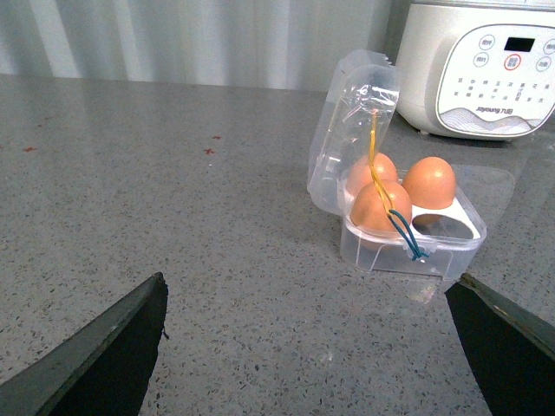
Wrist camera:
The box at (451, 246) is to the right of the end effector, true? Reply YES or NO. YES
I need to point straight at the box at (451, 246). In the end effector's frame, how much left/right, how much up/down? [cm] right 10.7 centimeters, then down 6.4 centimeters
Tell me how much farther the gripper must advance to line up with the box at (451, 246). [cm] 10.9 centimeters
